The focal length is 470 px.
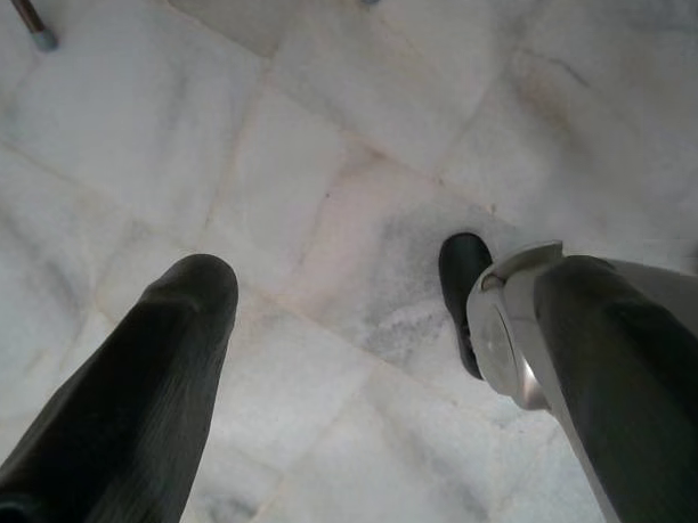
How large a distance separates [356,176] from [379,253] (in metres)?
0.10

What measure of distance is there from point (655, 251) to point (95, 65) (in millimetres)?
775

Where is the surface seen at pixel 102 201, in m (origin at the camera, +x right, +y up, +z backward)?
(-0.348, 0.085, -0.645)

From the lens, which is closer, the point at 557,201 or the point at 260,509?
the point at 557,201

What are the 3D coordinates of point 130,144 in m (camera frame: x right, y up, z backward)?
(-0.301, 0.162, -0.631)

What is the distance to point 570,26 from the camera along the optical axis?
1.787 ft

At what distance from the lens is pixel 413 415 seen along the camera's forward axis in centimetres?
61.6

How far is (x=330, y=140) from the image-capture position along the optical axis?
0.60 meters

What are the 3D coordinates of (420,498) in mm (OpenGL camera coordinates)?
(98, -325, -625)

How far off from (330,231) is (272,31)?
272 millimetres

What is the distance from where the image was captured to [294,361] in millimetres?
631

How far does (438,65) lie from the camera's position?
569 millimetres

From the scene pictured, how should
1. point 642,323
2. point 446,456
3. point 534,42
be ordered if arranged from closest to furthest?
1. point 642,323
2. point 534,42
3. point 446,456

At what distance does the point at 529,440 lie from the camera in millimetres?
597

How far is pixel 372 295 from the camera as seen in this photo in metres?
0.61

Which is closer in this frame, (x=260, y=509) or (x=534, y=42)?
(x=534, y=42)

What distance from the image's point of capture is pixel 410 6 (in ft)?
1.86

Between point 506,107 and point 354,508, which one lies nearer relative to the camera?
point 506,107

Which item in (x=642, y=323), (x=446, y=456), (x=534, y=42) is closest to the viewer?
(x=642, y=323)

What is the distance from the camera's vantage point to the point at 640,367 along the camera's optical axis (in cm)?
6.6

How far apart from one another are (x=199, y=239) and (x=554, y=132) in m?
0.48

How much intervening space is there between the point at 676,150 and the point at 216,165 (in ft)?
1.91

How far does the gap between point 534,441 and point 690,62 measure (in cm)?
50.6
